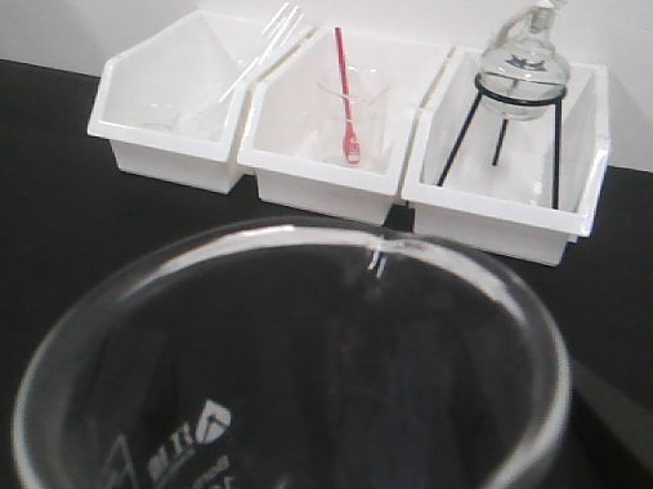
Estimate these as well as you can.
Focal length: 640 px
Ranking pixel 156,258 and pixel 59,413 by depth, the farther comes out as pixel 156,258.
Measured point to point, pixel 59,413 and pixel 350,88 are 0.632 metres apart.
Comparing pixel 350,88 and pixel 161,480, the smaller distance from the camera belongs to pixel 161,480.
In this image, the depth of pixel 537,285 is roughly 0.543 metres.
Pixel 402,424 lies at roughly 0.118 metres from the camera.
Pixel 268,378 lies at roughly 0.120 metres from the camera.
